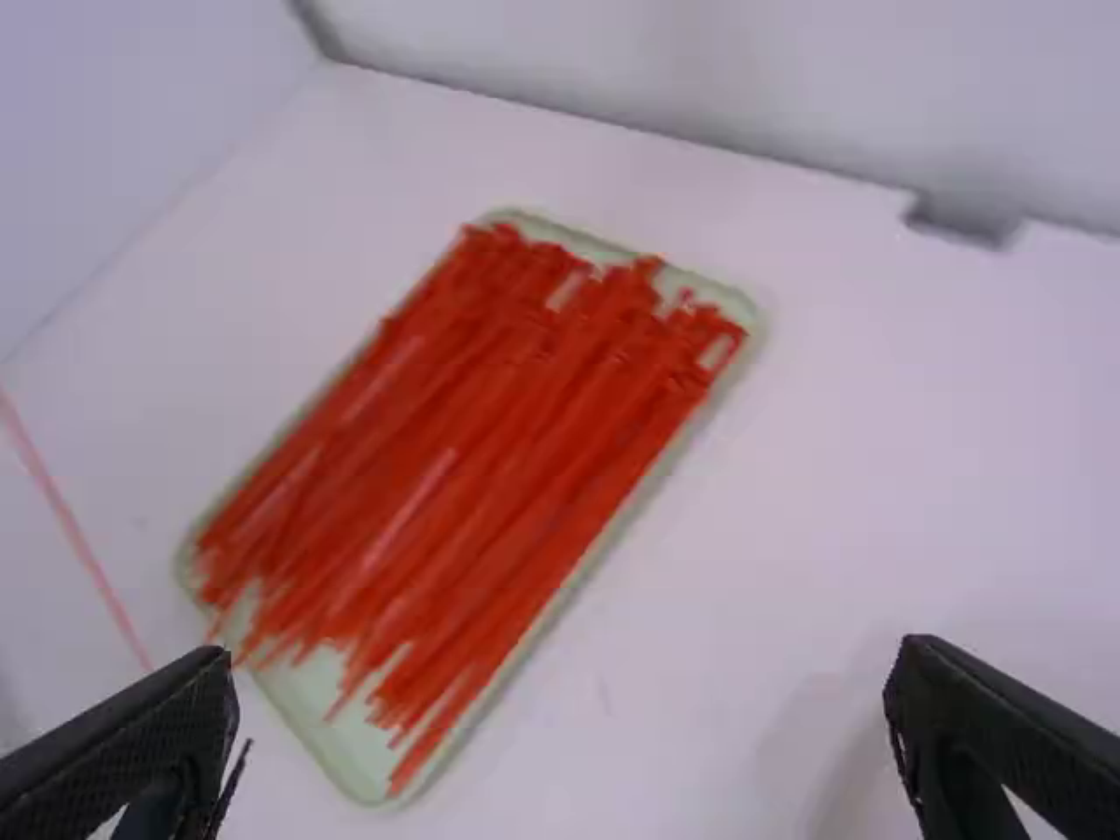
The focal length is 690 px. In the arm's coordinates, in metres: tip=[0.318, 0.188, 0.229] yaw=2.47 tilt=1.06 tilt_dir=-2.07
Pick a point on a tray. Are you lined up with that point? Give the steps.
Tray: pixel (352, 744)
Where the gripper would land, going straight down: (745, 813)
Gap right in the image ≈ -0.208 m
Gap up in the image ≈ 0.039 m
Image right, in the arm's axes = (cos(yaw), sin(yaw)) = (cos(2.47), sin(2.47)) = (-0.783, 0.622)
Image up, in the arm's axes = (-sin(yaw), cos(yaw)) = (-0.622, -0.783)
Move = gap right * image right + gap up * image up = -0.208 * (-0.783, 0.622) + 0.039 * (-0.622, -0.783) = (0.139, -0.160) m
Goal = tip + move = (0.318, 0.188) + (0.139, -0.160) = (0.457, 0.028) m
Length of the move = sqrt(0.139^2 + (-0.160)^2) = 0.212 m
Lined up (within 0.02 m)? 0.212 >= 0.02, so no
